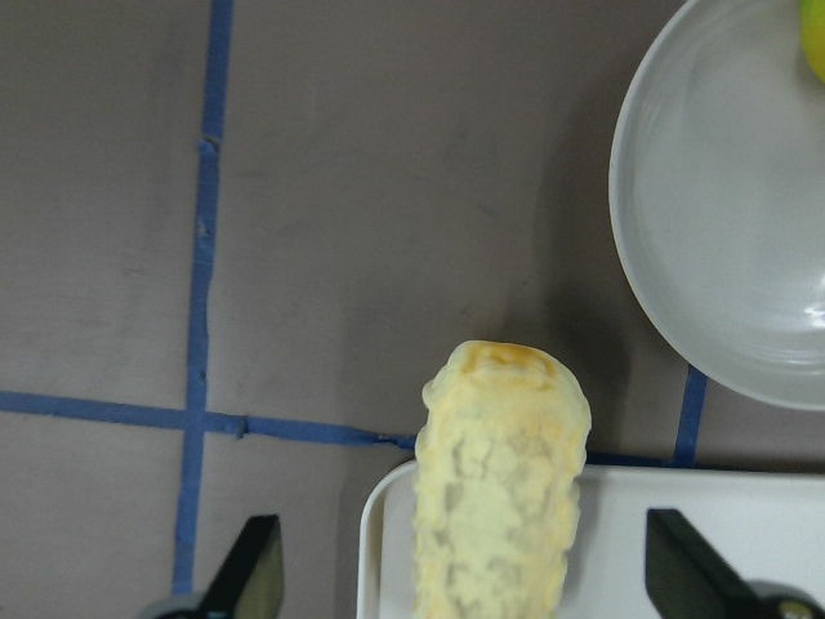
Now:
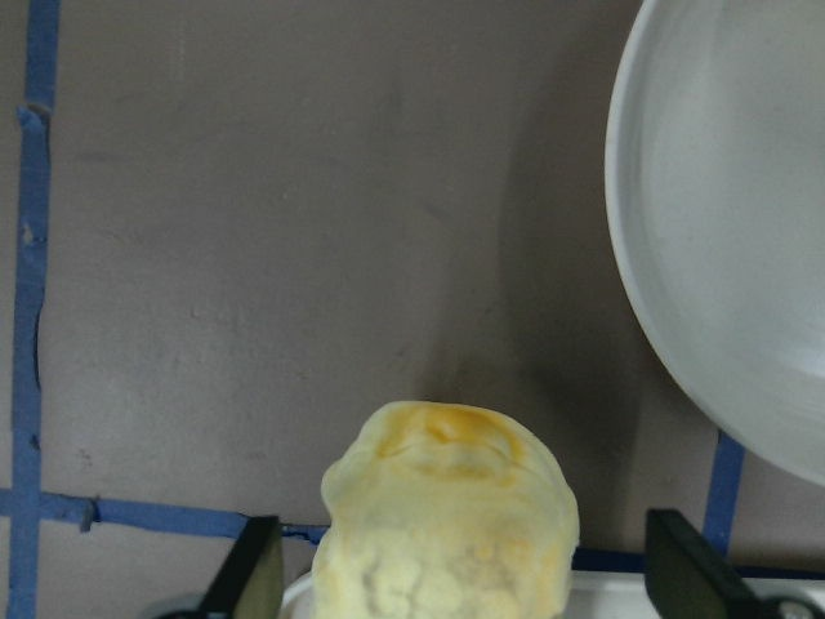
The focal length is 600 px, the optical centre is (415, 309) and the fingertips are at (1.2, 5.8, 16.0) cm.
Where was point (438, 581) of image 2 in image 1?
[501, 452]
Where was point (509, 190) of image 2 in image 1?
[541, 197]
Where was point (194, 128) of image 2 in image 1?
[321, 153]
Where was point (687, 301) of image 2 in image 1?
[666, 274]
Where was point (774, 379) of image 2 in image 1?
[727, 330]
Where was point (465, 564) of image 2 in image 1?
[519, 439]
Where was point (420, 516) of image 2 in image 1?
[490, 410]
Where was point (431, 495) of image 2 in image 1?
[497, 397]
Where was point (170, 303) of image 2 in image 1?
[302, 277]
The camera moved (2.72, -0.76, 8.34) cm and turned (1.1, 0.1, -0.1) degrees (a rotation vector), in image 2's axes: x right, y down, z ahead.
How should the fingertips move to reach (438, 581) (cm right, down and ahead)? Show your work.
Same point in image 1: (501, 452)
Lens distortion: small
With the camera's turn undone = (501, 452) rotated by (-1.1, -0.1, 0.1) degrees = (500, 464)
Shift in y = 464 - 581 = -117 px
Pixels from centre = 464 - 309 = 155 px
Depth = (focal length * move down - pixels from centre * move ahead) / shift = (600 * (-0.76) - 155 * 8.34) / (-117) = (-456 - 1292.7) / (-117) = -1748.7 / (-117) = 14.9 cm
Right of the camera = (x - centre x) * depth / focal length = (438 - 415) * 14.9 / 600 = 0.6 cm
Down from the camera = (y - centre y) * depth / focal length = (581 - 309) * 14.9 / 600 = 6.8 cm
Offset = (right, down, depth) - fingertips = (0.6, 6.8, 14.9) - (1.2, 5.8, 16.0) = (-0.6, 1.0, -1.1) cm
Between the fingers? yes
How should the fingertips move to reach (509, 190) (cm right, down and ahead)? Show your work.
Same point in image 1: (541, 197)
Lens distortion: small
With the camera's turn undone = (541, 197) rotated by (-1.1, -0.1, 0.1) degrees = (540, 209)
Shift in x = 540 - 509 = 31 px
Pixels from centre = 540 - 415 = 125 px
Depth = (focal length * move right - pixels from centre * move ahead) / shift = (600 * 2.72 - 125 * 8.34) / 31 = (1632 - 1042.5) / 31 = 589.5 / 31 = 19.0 cm
Right of the camera = (x - centre x) * depth / focal length = (509 - 415) * 19.0 / 600 = 3.0 cm
Down from the camera = (y - centre y) * depth / focal length = (190 - 309) * 19.0 / 600 = -3.8 cm
Offset = (right, down, depth) - fingertips = (3.0, -3.8, 19.0) - (1.2, 5.8, 16.0) = (1.8, -9.6, 3.0) cm
Between the fingers? no
